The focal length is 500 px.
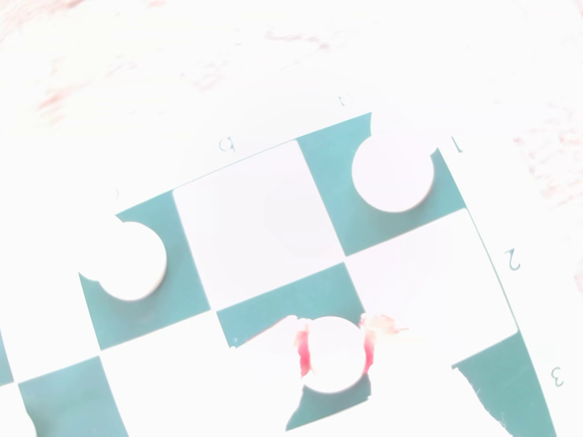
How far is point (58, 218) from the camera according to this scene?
14.2 cm

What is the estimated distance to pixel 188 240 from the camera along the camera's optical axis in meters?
0.14

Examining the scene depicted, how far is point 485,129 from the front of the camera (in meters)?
0.14

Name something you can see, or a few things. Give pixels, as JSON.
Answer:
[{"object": "pawn", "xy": [334, 357]}]

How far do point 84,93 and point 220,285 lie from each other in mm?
84

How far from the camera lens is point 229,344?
12.8 centimetres

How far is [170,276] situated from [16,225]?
0.06m

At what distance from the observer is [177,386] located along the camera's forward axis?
126 mm

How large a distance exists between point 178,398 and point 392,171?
85 millimetres

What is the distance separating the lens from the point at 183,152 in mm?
144

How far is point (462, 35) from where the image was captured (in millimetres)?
147

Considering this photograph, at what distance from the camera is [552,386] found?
0.380 ft

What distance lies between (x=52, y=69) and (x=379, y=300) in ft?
0.46

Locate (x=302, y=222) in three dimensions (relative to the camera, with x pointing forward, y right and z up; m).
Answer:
(0.135, 0.003, -0.001)

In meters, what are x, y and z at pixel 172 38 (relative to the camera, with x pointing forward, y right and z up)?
(0.156, -0.041, 0.062)
